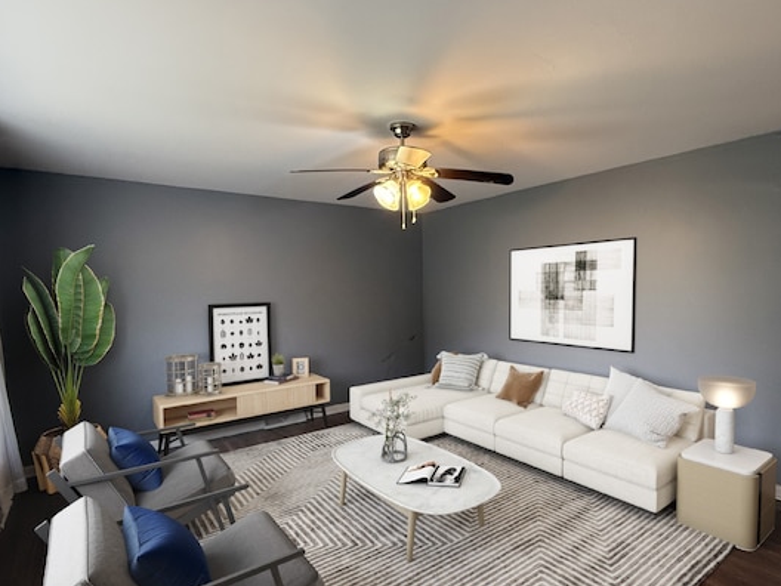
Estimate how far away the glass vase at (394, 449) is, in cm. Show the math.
Endpoints: (395, 431), (395, 463)
Actual size ≈ 23.0 cm
Size in pixels = 463 - 431 = 32 px
Focal length ≈ 450 px
Distance from the camera = focal length · actual size / size in pixels = 450 · 23.0 / 32 = 323.4 cm
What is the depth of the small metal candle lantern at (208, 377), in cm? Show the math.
Endpoints: (210, 362), (210, 393)
Actual size ≈ 32.8 cm
Size in pixels = 393 - 362 = 31 px
Distance from the camera = focal length · actual size / size in pixels = 450 · 32.8 / 31 = 476.1 cm
